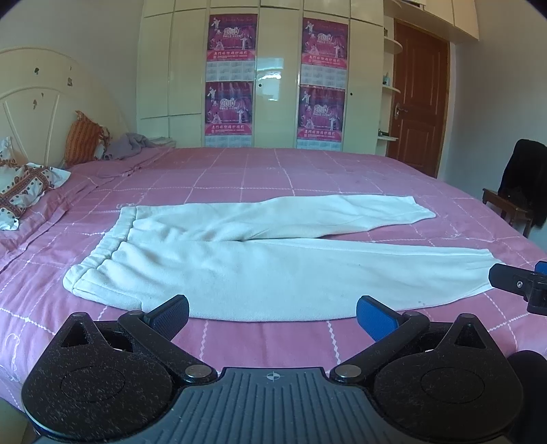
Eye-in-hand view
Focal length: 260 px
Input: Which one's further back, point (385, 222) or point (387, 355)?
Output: Point (385, 222).
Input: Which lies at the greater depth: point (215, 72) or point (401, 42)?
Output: Point (401, 42).
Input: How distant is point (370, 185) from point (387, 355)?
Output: ~872 mm.
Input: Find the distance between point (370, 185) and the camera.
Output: ~852 mm.
